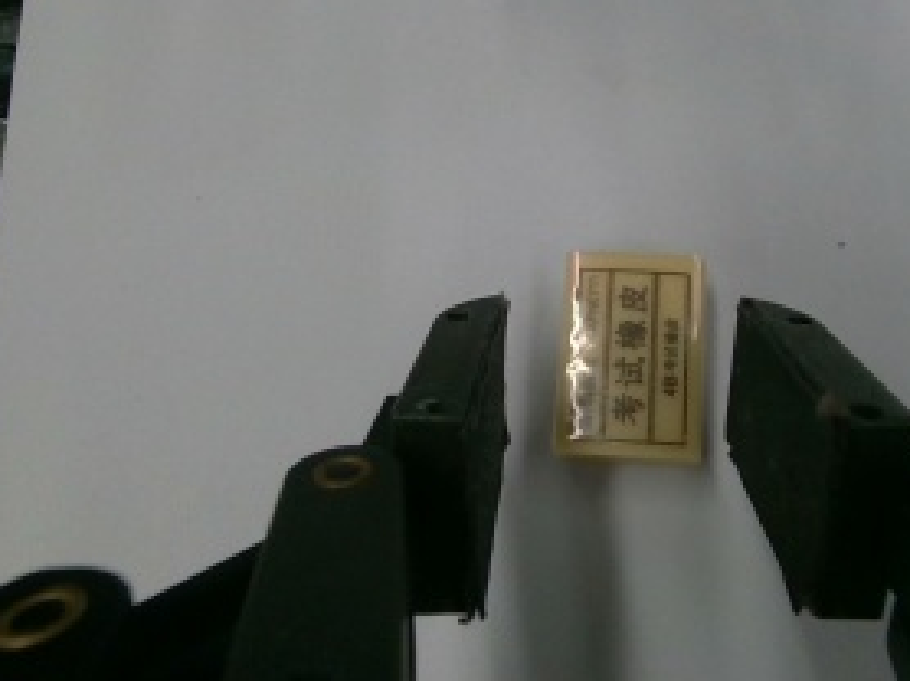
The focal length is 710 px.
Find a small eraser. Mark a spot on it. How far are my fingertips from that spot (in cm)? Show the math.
Where the fingertips would meet: at (605, 342), depth ≈ 11.2 cm
Small eraser: at (630, 394), depth ≈ 11.0 cm
Ahead = object depth - fingertip depth = 11.0 - 11.2 = -0.2 cm
Right of the fingertips ≈ 0.4 cm
Down from the fingertips ≈ 0.8 cm
Straight-line distance = sqrt(ahead^2 + right^2 + down^2) = sqrt((-0.2)^2 + 0.4^2 + 0.8^2) = 0.9 cm
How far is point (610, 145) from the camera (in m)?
0.136
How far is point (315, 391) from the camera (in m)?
0.127
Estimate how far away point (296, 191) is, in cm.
13.8
